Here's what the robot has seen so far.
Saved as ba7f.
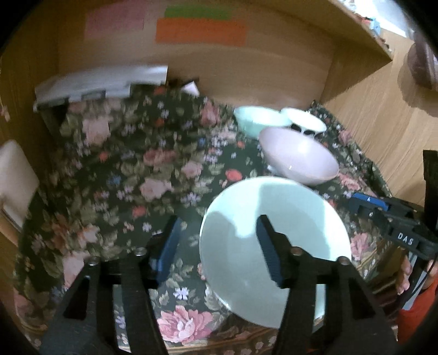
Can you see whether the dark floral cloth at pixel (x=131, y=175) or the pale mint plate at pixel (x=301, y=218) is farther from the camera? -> The dark floral cloth is deeper.
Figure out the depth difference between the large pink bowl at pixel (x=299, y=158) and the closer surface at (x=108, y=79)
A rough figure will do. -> About 14 centimetres further away.
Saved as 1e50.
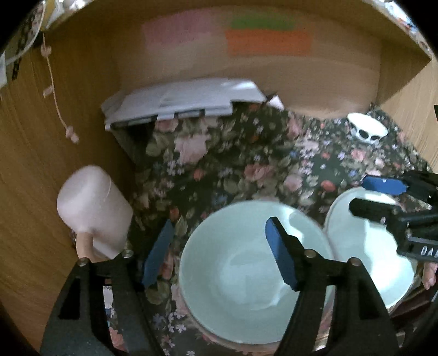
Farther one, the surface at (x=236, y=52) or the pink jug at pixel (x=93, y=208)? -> The surface at (x=236, y=52), by depth.
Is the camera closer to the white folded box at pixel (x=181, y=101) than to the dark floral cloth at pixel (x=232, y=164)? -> yes
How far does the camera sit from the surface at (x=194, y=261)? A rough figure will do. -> Around 15 centimetres.
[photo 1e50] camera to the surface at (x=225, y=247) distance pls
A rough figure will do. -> The depth is 18 centimetres.
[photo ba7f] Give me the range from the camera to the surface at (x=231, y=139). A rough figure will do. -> Somewhere near 35 centimetres.
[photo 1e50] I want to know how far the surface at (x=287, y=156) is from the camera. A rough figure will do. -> The surface at (x=287, y=156) sits about 33 centimetres away.
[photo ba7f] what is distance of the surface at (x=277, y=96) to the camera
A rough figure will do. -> Approximately 44 centimetres.
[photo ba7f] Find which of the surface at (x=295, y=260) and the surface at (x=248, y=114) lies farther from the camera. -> The surface at (x=248, y=114) is further away.
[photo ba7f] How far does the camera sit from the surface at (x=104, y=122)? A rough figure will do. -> Roughly 22 centimetres.
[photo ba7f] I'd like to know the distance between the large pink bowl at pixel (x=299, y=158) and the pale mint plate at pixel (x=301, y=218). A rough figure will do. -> Somewhere around 15 centimetres.
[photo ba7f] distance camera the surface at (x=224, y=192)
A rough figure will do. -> I'd say 21 centimetres.
